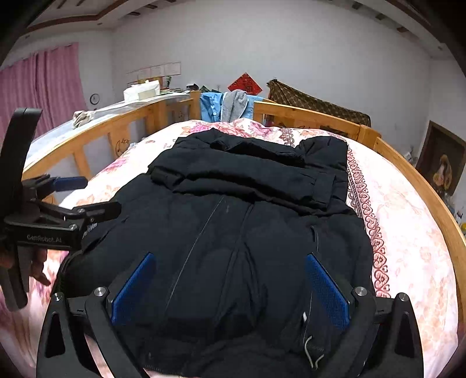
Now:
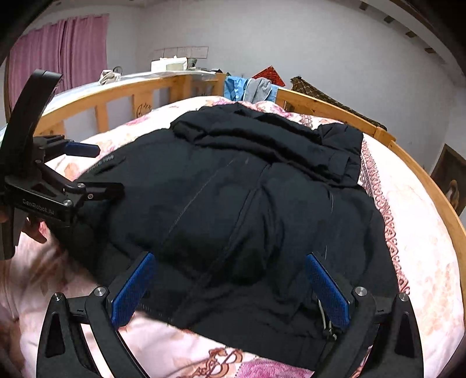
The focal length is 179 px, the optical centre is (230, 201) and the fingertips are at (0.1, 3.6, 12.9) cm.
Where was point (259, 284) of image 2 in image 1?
[253, 336]
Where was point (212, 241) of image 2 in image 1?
[202, 317]
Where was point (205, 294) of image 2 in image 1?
[205, 350]
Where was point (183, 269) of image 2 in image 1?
[182, 339]
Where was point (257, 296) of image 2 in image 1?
[252, 345]
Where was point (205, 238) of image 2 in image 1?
[195, 316]
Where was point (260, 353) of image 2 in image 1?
out of view
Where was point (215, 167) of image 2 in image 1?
[196, 229]
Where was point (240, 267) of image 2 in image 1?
[232, 327]
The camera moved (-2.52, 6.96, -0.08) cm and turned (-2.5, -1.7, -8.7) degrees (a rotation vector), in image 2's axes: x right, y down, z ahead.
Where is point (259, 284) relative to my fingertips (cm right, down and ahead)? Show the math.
In image 1: (253, 336)
Lens distortion: too large to triangulate
Depth by eye ≈ 18.5 cm
Right of the camera ≈ 3.2 cm
Down from the camera ≈ 9.3 cm
Offset = (right, down, depth) − fingertips = (3.2, 9.3, 18.5) − (0.1, 3.6, 12.9) = (3.1, 5.7, 5.6) cm
If I closed now, would that point be between the fingertips? no
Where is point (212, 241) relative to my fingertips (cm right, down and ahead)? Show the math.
In image 1: (202, 317)
Lens distortion: too large to triangulate
Depth by eye ≈ 16.3 cm
Right of the camera = (x − centre x) × depth ÷ focal length = (212 − 230) × 16.3 ÷ 179 = -1.6 cm
Down from the camera = (y − centre y) × depth ÷ focal length = (241 − 201) × 16.3 ÷ 179 = 3.6 cm
Offset = (right, down, depth) − fingertips = (-1.6, 3.6, 16.3) − (0.1, 3.6, 12.9) = (-1.7, 0.0, 3.4) cm
If I closed now, would that point be between the fingertips? no
